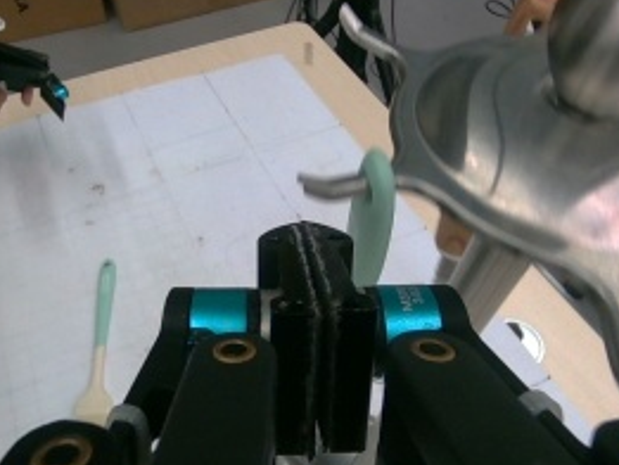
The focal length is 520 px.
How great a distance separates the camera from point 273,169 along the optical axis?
0.66 m

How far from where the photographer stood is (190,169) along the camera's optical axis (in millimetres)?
652

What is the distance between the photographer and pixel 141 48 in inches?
74.27

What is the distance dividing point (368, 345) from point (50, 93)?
0.55 m

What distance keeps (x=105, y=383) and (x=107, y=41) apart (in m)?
1.78

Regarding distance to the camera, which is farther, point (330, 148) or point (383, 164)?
point (330, 148)

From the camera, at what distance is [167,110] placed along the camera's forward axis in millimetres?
722

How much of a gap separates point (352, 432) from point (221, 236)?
1.701 ft

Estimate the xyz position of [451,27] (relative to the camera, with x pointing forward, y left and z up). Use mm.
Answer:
(2111, -545, 799)

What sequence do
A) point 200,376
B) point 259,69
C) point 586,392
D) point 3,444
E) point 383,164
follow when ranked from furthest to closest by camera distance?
point 259,69 → point 586,392 → point 3,444 → point 383,164 → point 200,376

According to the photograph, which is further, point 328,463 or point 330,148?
point 330,148

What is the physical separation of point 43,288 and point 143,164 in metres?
0.21

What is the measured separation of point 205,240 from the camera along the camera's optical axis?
0.58m

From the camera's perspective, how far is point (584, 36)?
0.366ft

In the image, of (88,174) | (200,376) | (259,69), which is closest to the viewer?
(200,376)

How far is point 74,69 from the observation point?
1784 mm

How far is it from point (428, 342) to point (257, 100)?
0.71m

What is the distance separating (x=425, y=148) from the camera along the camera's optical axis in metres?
0.12

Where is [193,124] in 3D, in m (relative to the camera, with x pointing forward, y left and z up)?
(0.706, 0.162, 0.150)

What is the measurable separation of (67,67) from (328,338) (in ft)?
6.64

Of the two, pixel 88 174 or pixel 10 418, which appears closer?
pixel 10 418

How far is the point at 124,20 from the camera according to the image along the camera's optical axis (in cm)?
190.1

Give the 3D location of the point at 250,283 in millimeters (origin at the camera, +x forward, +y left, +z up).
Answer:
(552, 65, -55)
